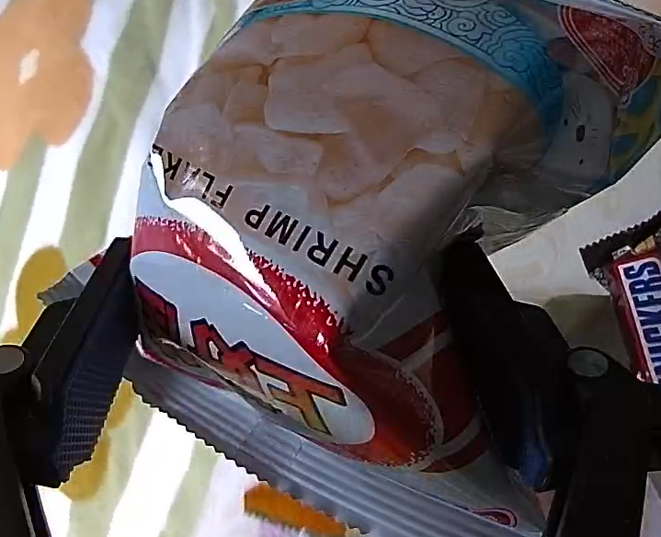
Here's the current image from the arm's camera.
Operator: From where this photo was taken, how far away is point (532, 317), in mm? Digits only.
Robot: 90
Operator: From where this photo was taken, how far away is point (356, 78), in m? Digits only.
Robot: 0.081
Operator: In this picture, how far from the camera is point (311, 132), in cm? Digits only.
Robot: 7.9
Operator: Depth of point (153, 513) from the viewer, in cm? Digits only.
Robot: 56.8
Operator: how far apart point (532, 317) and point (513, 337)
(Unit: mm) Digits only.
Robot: 7
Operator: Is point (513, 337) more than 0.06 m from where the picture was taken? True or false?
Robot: true
